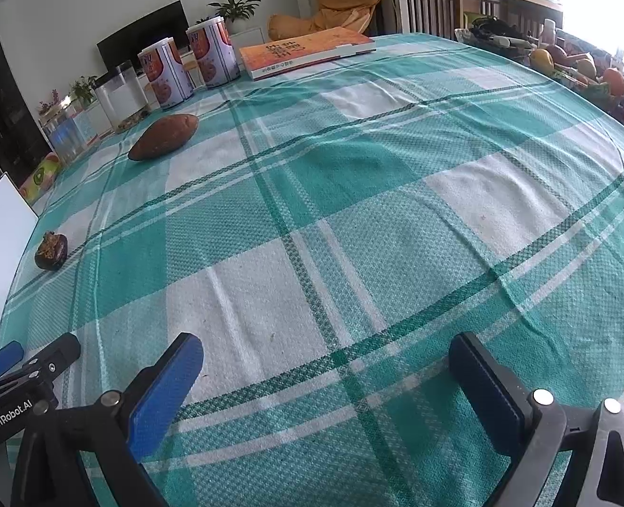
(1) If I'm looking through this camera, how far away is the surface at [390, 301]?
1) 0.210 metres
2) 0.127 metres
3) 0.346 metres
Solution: 2
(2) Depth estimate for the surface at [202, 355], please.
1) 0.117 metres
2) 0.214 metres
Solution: 1
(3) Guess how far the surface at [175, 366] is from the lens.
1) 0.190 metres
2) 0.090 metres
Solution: 2
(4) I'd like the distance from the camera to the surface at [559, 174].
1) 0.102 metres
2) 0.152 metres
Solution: 2
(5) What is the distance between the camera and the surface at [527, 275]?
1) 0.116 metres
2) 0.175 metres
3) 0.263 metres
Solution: 1
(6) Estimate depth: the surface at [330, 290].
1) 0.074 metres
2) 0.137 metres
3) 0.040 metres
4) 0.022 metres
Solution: 2
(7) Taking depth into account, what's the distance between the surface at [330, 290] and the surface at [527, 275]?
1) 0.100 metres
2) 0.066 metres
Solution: 1
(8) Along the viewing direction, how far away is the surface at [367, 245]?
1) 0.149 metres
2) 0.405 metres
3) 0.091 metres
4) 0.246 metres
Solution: 1
